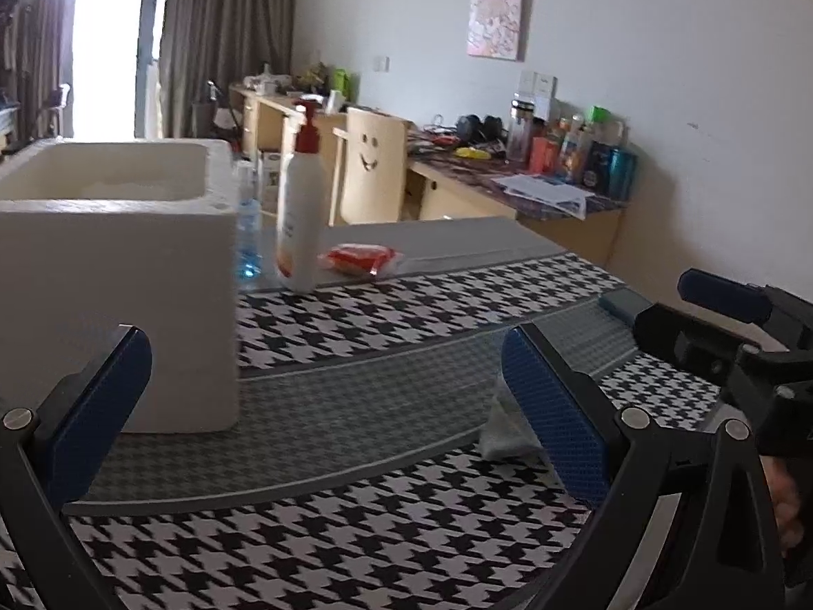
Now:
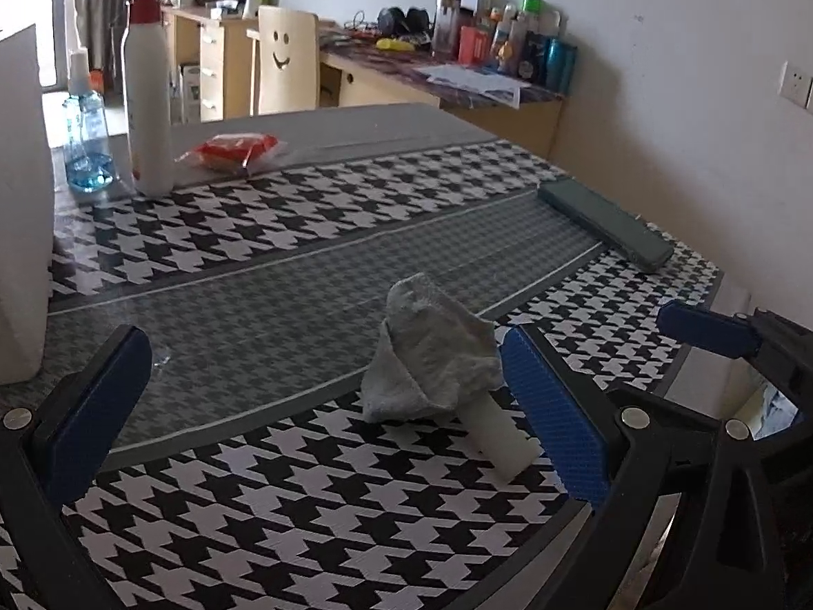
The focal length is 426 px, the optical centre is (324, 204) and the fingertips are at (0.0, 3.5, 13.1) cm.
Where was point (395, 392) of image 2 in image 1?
[505, 438]
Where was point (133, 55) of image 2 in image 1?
[295, 177]
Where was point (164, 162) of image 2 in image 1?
[313, 266]
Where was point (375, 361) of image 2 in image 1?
[489, 421]
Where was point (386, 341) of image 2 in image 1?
[497, 406]
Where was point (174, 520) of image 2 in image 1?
[356, 525]
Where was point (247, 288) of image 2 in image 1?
[389, 370]
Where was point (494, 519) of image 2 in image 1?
[564, 525]
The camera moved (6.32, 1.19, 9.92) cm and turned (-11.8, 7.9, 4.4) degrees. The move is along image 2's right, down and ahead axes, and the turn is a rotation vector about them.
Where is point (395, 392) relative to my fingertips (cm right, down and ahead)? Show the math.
In image 1: (505, 438)
Lens distortion: too large to triangulate
Estimated depth: about 17.0 cm
Right of the camera: about 3.1 cm
Down from the camera: about 8.1 cm
From the fingertips = (right, down, depth) - fingertips = (3.1, 8.1, 17.0) - (0.0, 3.5, 13.1) = (3.1, 4.6, 3.9) cm
If I closed now, would that point be between the fingertips? no
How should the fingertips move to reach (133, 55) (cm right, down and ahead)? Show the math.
In image 1: (295, 177)
Lens distortion: too large to triangulate
Estimated depth: about 29.4 cm
Right of the camera: about -14.9 cm
Down from the camera: about -11.6 cm
From the fingertips = (right, down, depth) - fingertips = (-14.9, -11.6, 29.4) - (0.0, 3.5, 13.1) = (-14.9, -15.1, 16.3) cm
If I closed now, would that point be between the fingertips? no
